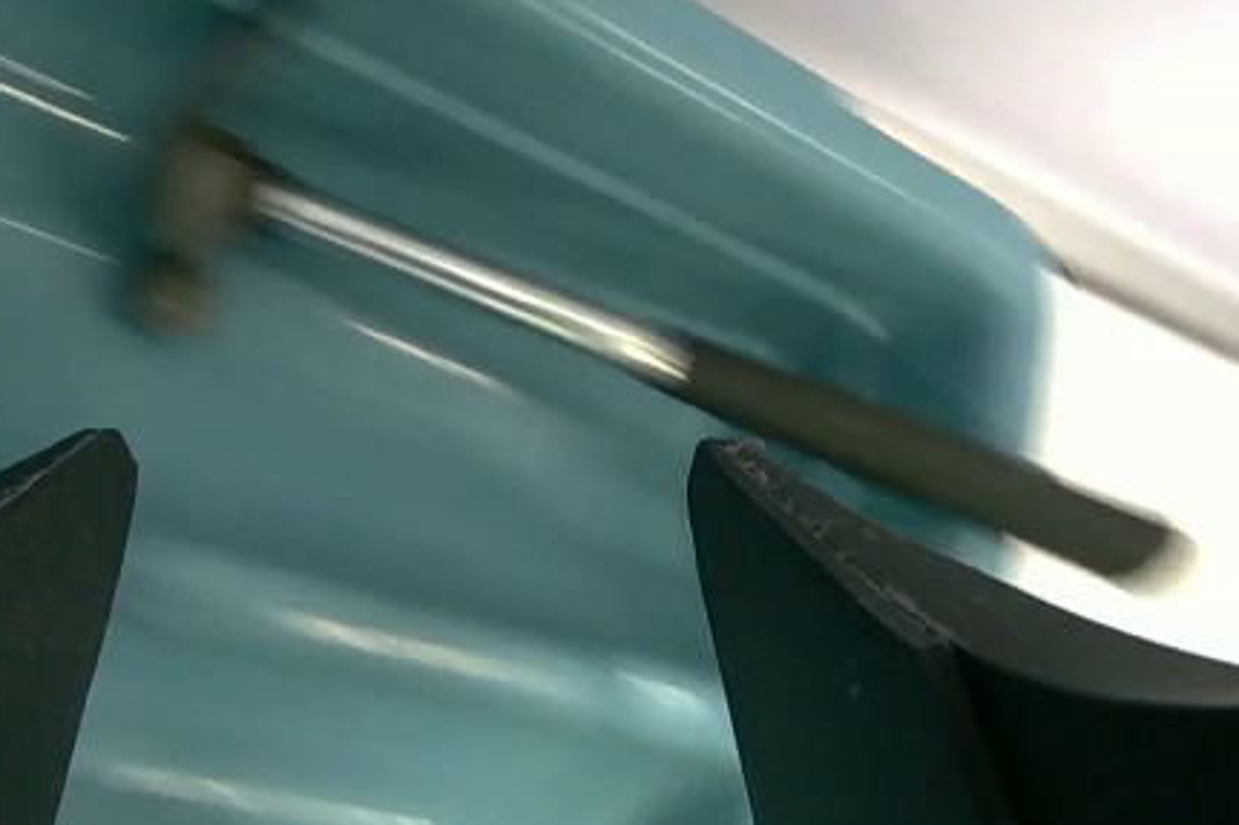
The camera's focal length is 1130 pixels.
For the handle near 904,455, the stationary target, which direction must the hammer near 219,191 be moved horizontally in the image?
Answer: right
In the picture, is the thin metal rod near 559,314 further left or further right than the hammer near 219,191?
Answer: right
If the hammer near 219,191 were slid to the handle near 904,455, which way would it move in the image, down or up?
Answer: down
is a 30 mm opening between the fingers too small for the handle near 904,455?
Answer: No.
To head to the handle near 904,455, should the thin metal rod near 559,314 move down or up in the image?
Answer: down
